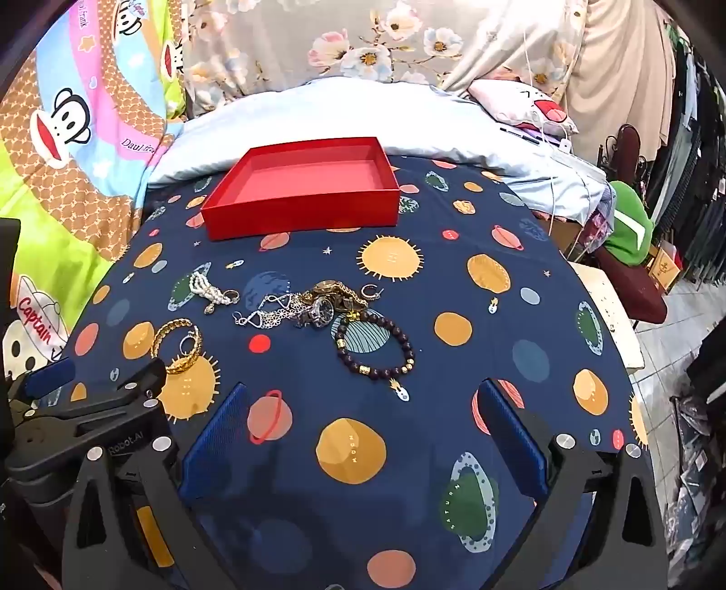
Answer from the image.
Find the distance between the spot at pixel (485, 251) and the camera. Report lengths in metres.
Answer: Roughly 0.312 m.
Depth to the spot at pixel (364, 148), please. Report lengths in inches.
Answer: Roughly 18.3 in.
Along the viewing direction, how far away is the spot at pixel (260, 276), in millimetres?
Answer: Roughly 280 mm.
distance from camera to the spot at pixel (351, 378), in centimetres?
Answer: Roughly 21.0 cm.
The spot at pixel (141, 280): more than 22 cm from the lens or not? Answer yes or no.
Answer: Yes.
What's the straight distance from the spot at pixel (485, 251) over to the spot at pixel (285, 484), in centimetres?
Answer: Roughly 31.2 cm.
